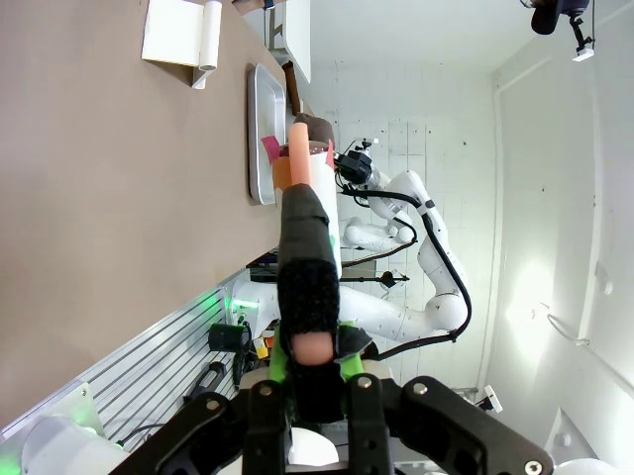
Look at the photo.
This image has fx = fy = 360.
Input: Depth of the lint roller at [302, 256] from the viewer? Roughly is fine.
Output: 10 centimeters.
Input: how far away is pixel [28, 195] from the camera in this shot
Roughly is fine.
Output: 23 centimeters.
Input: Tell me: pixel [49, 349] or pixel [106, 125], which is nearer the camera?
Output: Pixel [49, 349].
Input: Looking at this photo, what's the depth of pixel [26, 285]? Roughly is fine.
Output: 23 centimeters.
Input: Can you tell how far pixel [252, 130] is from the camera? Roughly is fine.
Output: 81 centimeters.
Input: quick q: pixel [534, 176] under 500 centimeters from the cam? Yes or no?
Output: Yes.
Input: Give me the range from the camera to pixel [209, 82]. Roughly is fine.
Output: 58 centimeters.
